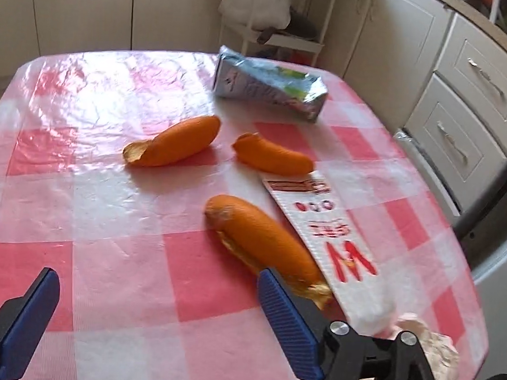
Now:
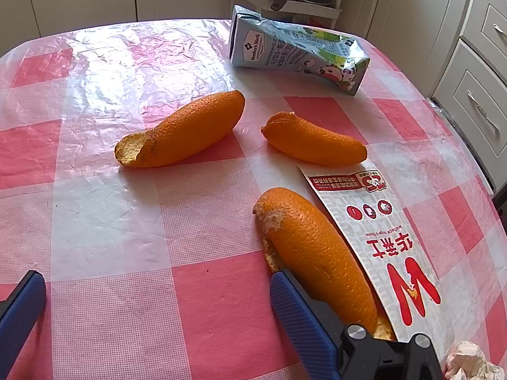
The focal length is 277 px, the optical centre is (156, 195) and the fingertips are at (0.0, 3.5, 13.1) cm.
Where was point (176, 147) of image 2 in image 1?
[168, 153]
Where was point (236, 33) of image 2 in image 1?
[219, 70]
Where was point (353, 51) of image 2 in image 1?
[316, 87]
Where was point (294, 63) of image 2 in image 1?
[264, 95]
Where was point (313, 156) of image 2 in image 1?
[270, 167]
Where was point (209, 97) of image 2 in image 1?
[193, 119]
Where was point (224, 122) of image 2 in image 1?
[204, 139]
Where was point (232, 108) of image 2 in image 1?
[210, 129]
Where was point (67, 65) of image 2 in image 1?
[80, 83]
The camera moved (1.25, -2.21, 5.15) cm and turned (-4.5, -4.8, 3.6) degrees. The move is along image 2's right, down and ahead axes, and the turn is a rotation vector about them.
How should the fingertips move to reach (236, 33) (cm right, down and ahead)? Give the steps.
Match in image 1: (219, 70)
Lens distortion: too large to triangulate
Depth by eye ≈ 18.2 cm
Right of the camera ≈ 6.2 cm
Down from the camera ≈ -12.6 cm
Offset = (right, down, depth) - fingertips = (6.2, -12.6, 18.2) - (0.0, 3.5, 13.1) = (6.2, -16.1, 5.1) cm
Would closing now pinch that exact spot? no
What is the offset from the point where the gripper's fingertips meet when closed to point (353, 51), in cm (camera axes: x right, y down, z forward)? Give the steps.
Match in image 1: (316, 87)
Lens distortion: too large to triangulate
Depth by eye ≈ 17.2 cm
Right of the camera ≈ 17.4 cm
Down from the camera ≈ -12.8 cm
Offset = (right, down, depth) - fingertips = (17.4, -12.8, 17.2) - (0.0, 3.5, 13.1) = (17.4, -16.3, 4.1) cm
Would closing now pinch that exact spot? no
